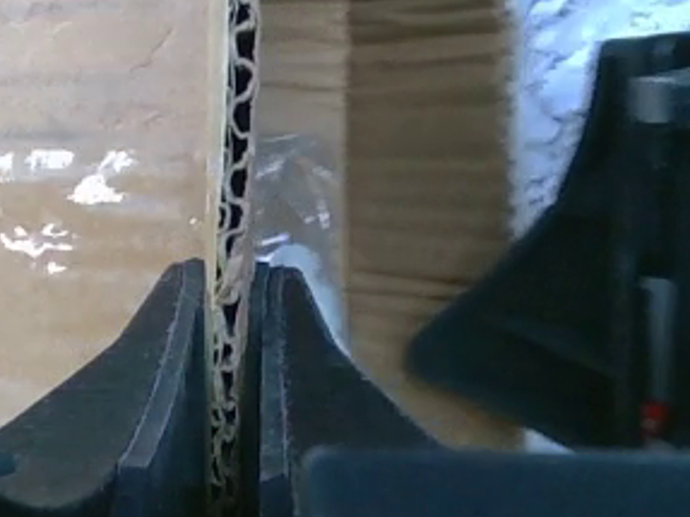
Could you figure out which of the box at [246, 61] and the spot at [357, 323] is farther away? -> spot at [357, 323]
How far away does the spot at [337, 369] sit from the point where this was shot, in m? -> 0.100
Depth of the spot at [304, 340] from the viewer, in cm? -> 10.8
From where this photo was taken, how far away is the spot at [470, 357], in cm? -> 26.0
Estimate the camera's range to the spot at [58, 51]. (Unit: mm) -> 196
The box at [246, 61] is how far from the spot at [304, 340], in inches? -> 1.3
